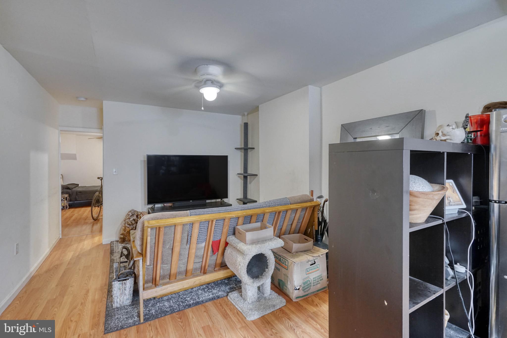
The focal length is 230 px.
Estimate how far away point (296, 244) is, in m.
2.560
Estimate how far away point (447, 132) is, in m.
1.353
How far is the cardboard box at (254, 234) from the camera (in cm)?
240.0
